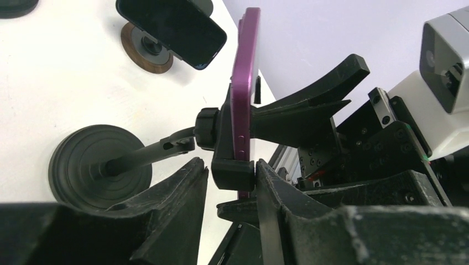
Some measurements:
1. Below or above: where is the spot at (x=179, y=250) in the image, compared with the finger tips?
Below.
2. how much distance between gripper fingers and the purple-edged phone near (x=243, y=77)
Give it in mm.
~66mm.
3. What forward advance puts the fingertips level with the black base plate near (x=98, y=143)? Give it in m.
~0.09m.
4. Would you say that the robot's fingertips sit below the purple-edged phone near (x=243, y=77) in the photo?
Yes.
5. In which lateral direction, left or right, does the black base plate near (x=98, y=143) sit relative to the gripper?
Left.
